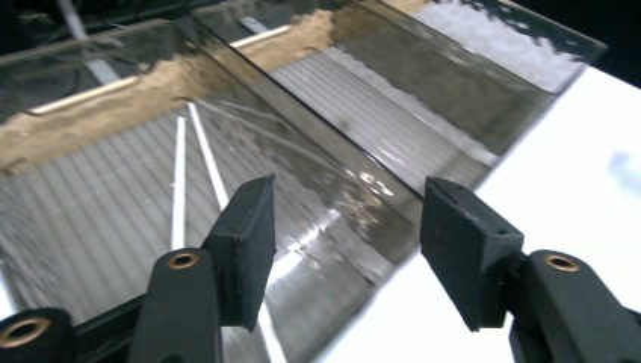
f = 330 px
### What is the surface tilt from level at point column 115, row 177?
About 0 deg.

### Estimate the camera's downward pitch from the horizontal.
About 52 deg.

